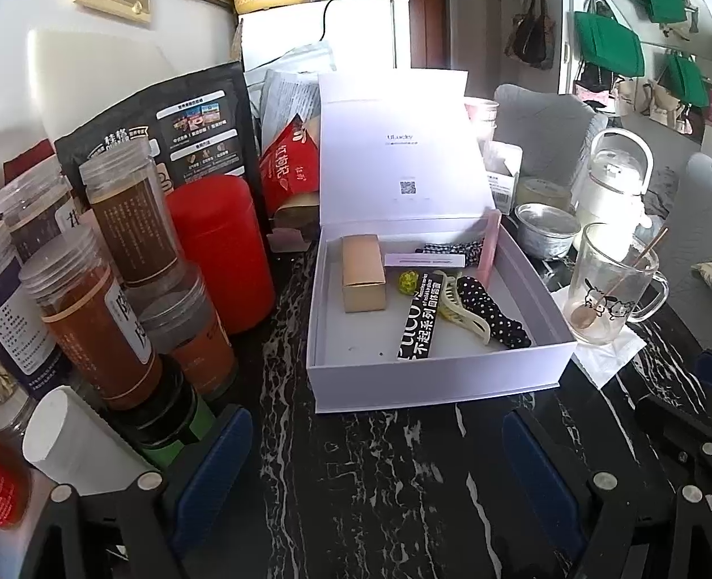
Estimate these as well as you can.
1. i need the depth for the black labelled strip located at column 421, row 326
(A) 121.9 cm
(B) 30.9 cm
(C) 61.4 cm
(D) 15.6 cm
B
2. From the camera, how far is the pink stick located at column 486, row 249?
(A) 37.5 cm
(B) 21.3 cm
A
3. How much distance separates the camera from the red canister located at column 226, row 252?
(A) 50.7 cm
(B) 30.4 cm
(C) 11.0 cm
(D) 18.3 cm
B
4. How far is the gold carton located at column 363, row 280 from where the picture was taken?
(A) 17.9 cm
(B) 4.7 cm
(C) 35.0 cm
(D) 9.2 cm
C
